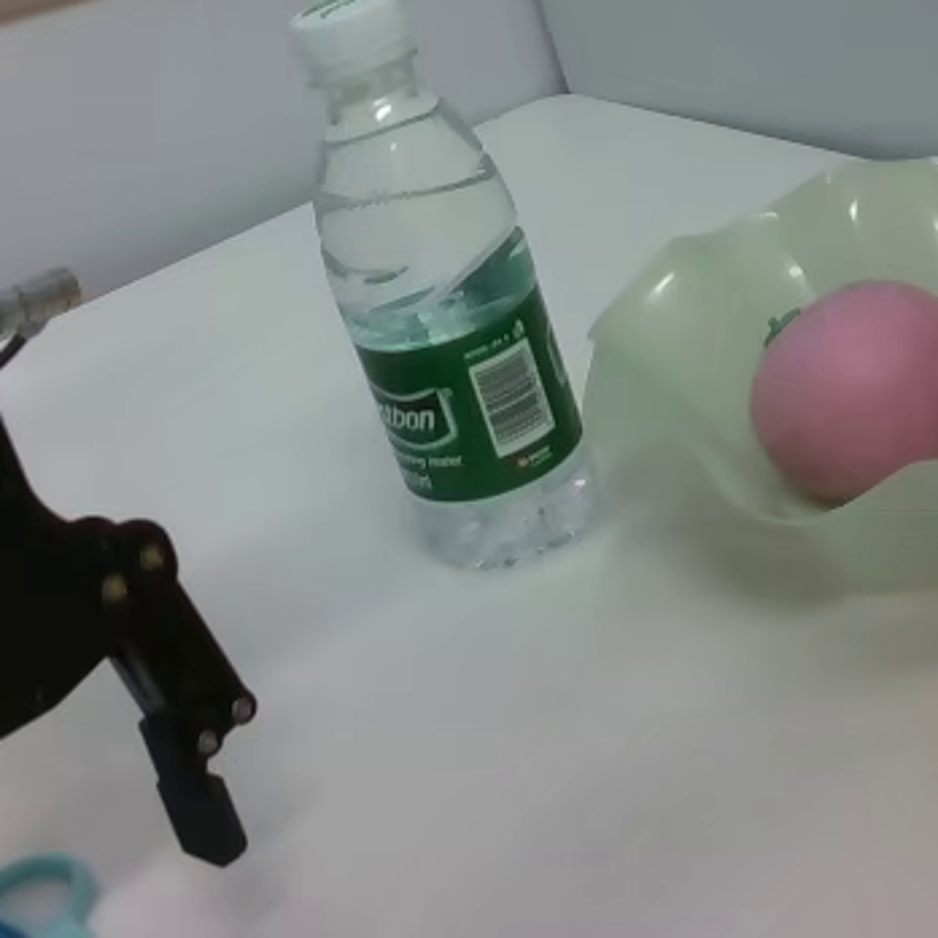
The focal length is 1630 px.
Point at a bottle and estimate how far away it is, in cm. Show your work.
Location: (429, 265)
Edge pixels: (341, 308), (527, 246)
Apparent size = sqrt((527 - 341)^2 + (308 - 246)^2) = 196 px
Real size ≈ 5.8 cm
Distance from the camera = focal length * real size / apparent size = 1630 * 5.8 / 196 = 48.2 cm
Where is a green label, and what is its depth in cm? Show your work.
Location: (478, 411)
Edge pixels: (389, 435), (565, 375)
Apparent size = sqrt((565 - 389)^2 + (435 - 375)^2) = 186 px
Real size ≈ 5.6 cm
Distance from the camera = focal length * real size / apparent size = 1630 * 5.6 / 186 = 49.1 cm
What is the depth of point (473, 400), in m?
0.475
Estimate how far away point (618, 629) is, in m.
0.459
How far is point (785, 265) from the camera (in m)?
0.551
